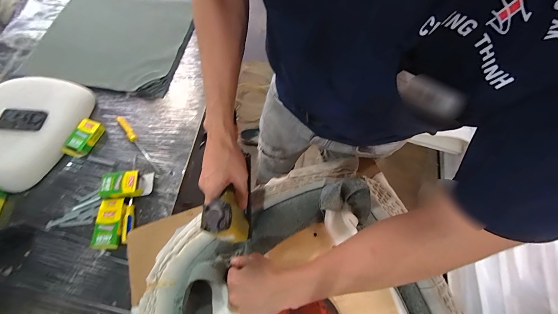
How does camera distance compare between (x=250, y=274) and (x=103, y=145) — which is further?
(x=103, y=145)

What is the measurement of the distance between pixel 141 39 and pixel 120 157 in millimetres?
724

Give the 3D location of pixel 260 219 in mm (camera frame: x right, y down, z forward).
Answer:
(-36, 123, 501)

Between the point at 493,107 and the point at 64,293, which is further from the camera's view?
the point at 64,293

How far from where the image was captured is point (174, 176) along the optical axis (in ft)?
2.849

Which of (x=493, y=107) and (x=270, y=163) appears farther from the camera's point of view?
(x=270, y=163)

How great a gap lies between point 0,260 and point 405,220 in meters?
1.147

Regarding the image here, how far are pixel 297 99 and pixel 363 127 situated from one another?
0.130 metres

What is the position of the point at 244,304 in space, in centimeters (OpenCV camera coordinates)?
(-5.3, 22.6, 39.0)

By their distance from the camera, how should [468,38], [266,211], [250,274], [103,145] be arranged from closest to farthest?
[468,38] → [250,274] → [266,211] → [103,145]

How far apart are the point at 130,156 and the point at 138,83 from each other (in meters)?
0.317

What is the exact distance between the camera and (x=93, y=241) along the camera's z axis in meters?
0.760

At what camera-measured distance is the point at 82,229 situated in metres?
0.794

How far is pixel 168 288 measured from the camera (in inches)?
18.45

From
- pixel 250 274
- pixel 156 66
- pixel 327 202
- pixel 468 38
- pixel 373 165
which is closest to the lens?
pixel 468 38

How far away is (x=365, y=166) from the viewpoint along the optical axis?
1.928 ft

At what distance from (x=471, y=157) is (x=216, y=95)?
31.5 centimetres

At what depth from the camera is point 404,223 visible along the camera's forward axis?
28.5cm

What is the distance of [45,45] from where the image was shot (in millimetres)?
1153

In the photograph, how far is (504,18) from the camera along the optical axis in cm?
14.9

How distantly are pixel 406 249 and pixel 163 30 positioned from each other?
58.95 inches

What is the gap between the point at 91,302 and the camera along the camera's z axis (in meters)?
0.713

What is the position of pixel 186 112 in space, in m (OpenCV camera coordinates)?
(-0.358, -0.173, 0.984)
